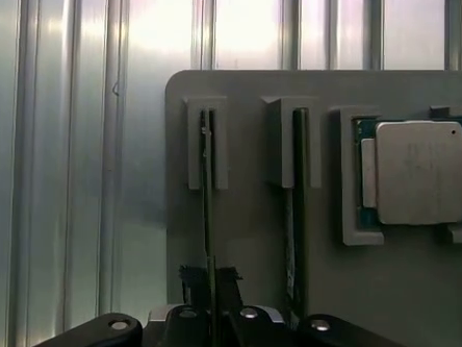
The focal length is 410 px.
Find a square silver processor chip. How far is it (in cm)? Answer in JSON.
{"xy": [420, 160], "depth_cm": 16.8}
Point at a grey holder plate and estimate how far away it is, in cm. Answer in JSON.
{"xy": [443, 293], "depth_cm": 18.0}
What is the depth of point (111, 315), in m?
0.104
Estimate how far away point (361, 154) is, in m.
0.169
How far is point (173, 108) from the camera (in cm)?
18.0
